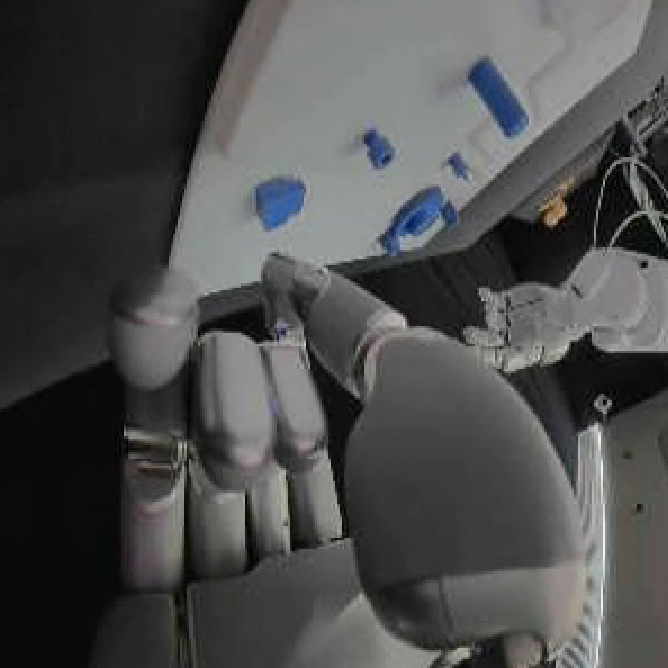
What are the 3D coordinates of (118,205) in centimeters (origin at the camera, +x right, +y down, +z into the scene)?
(-10.5, -5.2, 12.3)

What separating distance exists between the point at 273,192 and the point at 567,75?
0.29 meters

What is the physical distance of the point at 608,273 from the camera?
302 mm

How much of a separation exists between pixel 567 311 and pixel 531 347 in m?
0.07

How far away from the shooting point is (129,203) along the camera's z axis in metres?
0.13

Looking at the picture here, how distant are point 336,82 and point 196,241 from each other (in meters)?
0.11

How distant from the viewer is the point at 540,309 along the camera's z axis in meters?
0.39

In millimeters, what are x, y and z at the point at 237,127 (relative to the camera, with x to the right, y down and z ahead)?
(-37, -64, 105)

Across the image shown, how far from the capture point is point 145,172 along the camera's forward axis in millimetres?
120

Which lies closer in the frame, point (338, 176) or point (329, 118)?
point (329, 118)

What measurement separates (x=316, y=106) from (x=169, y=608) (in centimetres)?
15.7

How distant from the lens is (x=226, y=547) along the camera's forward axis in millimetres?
86

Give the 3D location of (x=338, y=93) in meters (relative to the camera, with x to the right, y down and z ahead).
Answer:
(0.002, -0.085, 0.119)

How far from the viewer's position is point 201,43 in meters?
0.09

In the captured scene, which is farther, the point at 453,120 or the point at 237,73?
the point at 453,120

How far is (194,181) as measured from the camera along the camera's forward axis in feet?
0.43

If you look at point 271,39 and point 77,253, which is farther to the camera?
point 77,253

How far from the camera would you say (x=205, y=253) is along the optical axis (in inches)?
7.18

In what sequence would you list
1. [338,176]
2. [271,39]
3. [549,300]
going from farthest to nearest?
[549,300]
[338,176]
[271,39]

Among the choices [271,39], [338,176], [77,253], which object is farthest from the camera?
[338,176]

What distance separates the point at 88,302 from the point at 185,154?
0.332 feet

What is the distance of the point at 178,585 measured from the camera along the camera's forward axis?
76 millimetres
